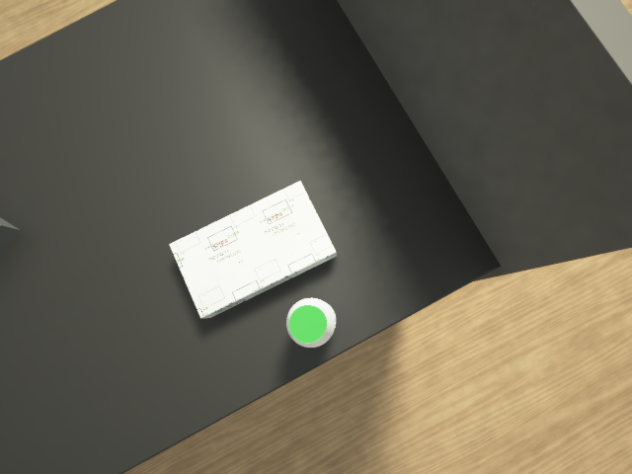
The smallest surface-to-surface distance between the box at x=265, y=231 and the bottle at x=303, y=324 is 3cm.
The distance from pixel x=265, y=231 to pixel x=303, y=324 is 13cm.
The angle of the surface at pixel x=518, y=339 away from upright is 90°.
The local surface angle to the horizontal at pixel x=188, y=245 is 0°.
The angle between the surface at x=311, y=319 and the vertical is 90°.
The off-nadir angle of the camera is 10°.
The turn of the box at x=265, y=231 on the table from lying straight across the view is 26°.
